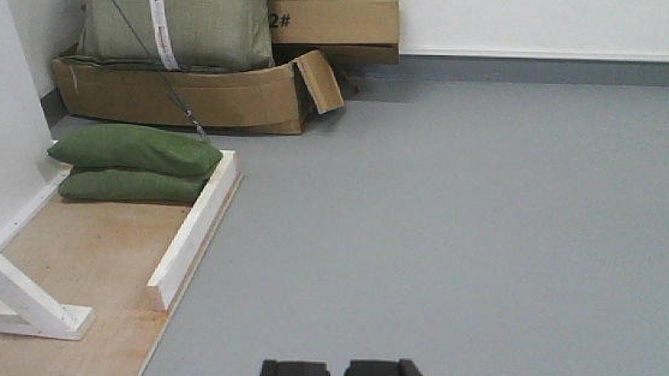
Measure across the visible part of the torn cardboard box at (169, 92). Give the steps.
True span: about 104.2 cm
Edges: (60, 92), (340, 92)
Span in the image = 340 - 60 = 280 px
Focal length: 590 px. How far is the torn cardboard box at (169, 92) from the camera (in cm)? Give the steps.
Depth = focal length * true span / span in the image = 590 * 104.2 / 280 = 219.6 cm
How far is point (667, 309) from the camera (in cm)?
141.2
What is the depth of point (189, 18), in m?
1.940
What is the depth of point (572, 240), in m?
1.631
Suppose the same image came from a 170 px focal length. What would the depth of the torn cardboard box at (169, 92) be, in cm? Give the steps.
Depth = focal length * true span / span in the image = 170 * 104.2 / 280 = 63.3 cm
